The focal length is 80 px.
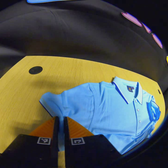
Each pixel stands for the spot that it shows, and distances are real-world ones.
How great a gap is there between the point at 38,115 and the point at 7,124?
9.2cm

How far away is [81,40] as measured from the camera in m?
0.228

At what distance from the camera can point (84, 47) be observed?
0.256 meters

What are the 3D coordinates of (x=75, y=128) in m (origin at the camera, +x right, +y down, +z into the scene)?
(-0.007, 0.076, 0.093)

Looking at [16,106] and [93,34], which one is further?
[93,34]

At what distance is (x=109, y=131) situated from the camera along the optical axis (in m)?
0.138

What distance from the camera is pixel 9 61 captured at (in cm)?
21.2

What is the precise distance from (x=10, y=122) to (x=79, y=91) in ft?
0.672

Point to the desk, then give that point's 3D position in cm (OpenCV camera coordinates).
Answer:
(11,102), at (-17.9, 5.6, 11.6)

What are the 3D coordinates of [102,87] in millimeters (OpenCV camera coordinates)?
(58, 11, 229)

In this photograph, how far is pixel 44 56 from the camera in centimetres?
29.4

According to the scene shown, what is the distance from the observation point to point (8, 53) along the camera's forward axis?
7.14 inches

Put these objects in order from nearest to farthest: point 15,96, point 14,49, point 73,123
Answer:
point 73,123, point 15,96, point 14,49

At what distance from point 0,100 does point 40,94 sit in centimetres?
13.3

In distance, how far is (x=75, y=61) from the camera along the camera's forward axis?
314mm

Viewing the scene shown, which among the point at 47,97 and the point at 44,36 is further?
the point at 44,36

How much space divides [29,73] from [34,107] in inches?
5.59

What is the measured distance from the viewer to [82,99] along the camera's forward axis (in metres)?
0.185
